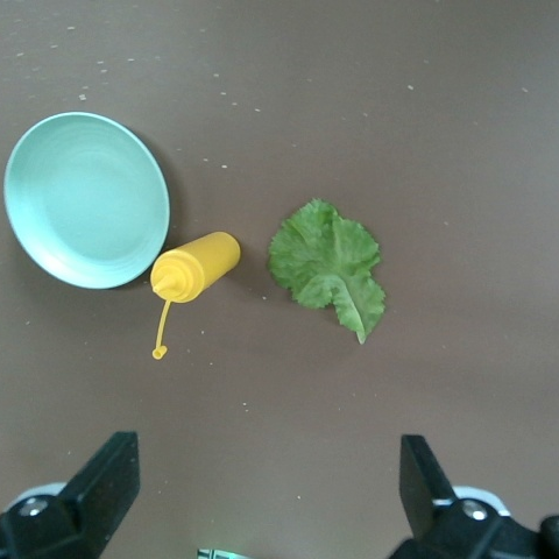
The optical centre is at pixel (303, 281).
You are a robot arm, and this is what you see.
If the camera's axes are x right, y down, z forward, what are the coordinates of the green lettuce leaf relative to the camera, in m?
(0.025, -0.029, 0.509)
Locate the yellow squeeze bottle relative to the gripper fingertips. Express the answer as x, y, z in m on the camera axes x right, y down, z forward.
(-0.089, -0.069, 0.220)
